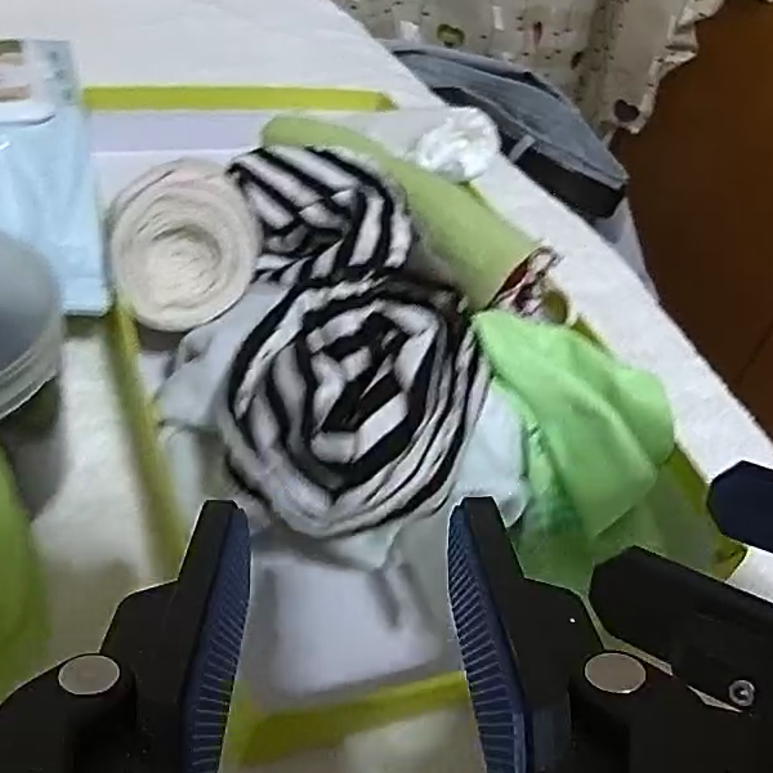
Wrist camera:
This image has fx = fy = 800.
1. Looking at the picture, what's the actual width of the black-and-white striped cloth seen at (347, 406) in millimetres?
Somewhere near 67 mm.
